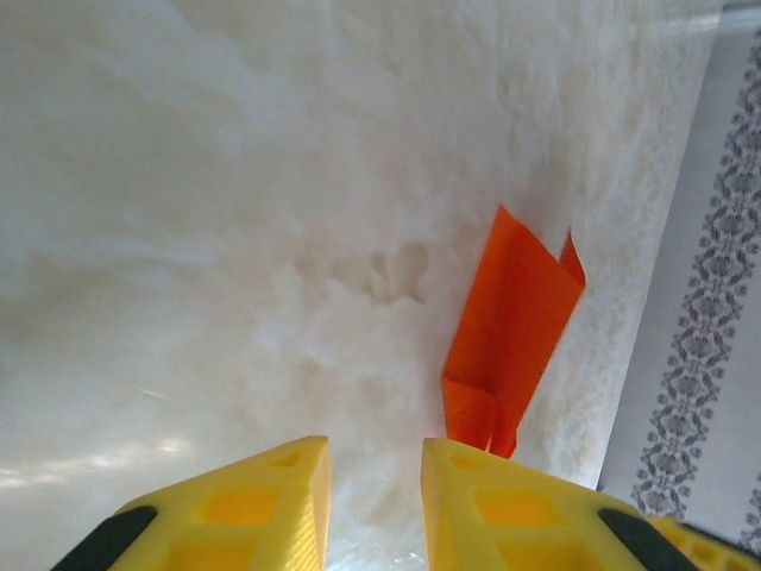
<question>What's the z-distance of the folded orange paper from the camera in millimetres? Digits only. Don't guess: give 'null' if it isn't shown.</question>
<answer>261</answer>
